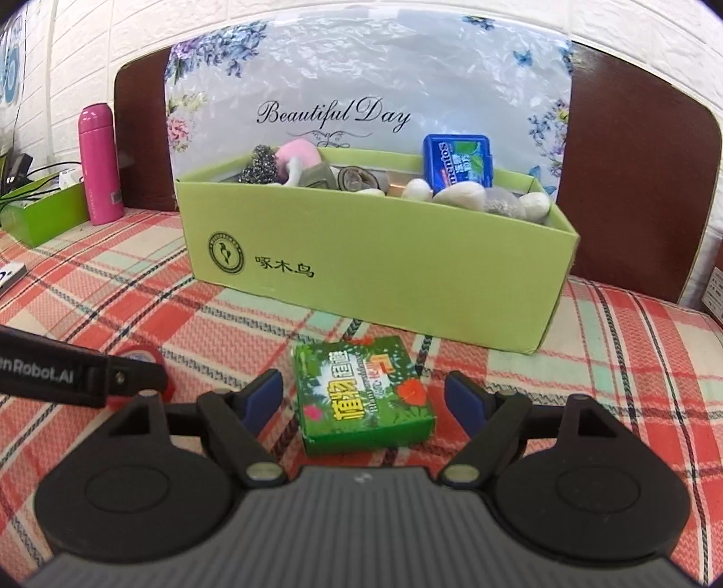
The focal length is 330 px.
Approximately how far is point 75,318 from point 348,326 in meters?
0.234

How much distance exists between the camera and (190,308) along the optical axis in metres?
0.228

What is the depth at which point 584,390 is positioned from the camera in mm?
173

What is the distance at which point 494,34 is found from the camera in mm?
221

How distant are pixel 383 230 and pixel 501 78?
0.206 meters

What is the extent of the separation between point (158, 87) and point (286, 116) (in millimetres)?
226

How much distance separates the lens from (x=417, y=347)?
0.208 meters

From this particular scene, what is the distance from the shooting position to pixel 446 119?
27.8cm

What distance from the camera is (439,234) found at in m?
0.175

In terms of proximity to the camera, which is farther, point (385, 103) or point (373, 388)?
point (385, 103)

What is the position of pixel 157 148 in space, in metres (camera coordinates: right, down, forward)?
(-0.295, -0.208, 0.387)

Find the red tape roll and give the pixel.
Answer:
[144, 355]

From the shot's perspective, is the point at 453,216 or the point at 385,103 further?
the point at 385,103

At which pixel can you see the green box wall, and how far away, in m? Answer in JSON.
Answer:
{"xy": [361, 258], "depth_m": 0.199}

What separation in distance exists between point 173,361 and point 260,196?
0.117 metres

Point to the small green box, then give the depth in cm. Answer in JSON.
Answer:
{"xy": [361, 398], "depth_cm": 14.9}

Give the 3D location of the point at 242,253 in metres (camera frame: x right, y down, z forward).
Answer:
(-0.085, -0.028, 0.228)

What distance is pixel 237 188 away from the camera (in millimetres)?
200

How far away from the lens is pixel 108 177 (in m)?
0.386

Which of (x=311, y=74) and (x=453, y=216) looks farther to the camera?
(x=311, y=74)
